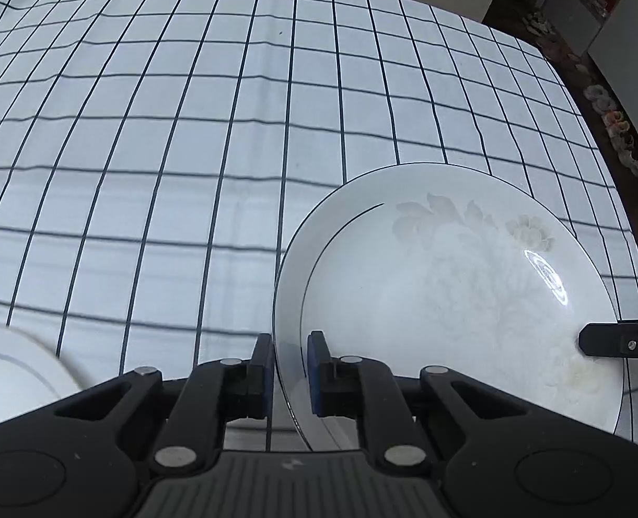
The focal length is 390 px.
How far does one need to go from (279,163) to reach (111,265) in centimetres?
11.9

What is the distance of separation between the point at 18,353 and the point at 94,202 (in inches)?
4.00

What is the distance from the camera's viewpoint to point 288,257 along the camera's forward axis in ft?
0.558

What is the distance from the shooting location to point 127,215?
0.208 meters

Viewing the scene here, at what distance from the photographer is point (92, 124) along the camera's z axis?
0.230 meters

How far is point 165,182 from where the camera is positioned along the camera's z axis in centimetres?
22.1

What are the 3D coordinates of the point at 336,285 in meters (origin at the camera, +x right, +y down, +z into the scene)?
(0.008, 0.013, 0.183)

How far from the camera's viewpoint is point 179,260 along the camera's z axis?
7.99 inches

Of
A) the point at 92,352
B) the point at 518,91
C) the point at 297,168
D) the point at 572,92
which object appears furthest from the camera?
the point at 572,92

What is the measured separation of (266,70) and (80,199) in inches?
6.61

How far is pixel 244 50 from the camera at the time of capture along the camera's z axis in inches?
11.13

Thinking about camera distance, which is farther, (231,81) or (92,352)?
(231,81)

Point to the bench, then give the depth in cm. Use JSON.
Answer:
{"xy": [201, 109], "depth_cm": 24.9}

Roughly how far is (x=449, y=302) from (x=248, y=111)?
0.181 meters

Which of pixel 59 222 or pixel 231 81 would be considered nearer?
pixel 59 222

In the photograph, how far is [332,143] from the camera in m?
0.255

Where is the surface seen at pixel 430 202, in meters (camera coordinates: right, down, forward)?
(0.062, -0.030, 0.208)

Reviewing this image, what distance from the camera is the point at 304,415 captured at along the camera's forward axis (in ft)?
0.465

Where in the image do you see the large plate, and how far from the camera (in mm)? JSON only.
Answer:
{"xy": [447, 287], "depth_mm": 201}
